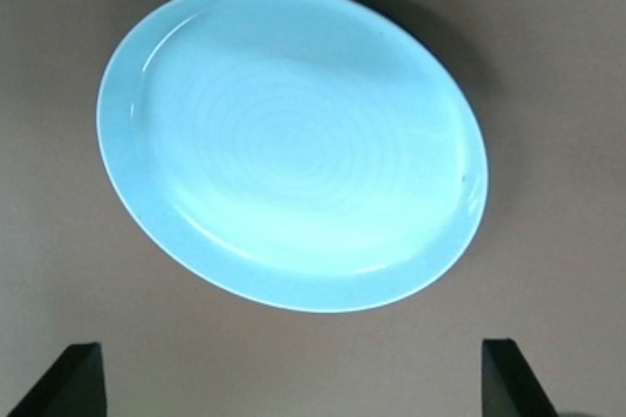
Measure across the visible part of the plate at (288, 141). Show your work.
True size ≈ 18.6 cm
Opposite edges: (101, 83), (483, 210)
Size in pixels = √((483 − 101)² + (210 − 83)²) = 403 px
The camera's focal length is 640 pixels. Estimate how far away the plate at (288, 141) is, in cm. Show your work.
Distance from the camera = focal length × true size / size in pixels = 640 × 18.6 / 403 = 29.5 cm
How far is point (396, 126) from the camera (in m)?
0.292
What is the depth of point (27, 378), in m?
0.481
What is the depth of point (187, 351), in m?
0.419
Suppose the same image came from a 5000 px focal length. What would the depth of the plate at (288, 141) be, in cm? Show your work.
Distance from the camera = focal length × true size / size in pixels = 5000 × 18.6 / 403 = 230.8 cm
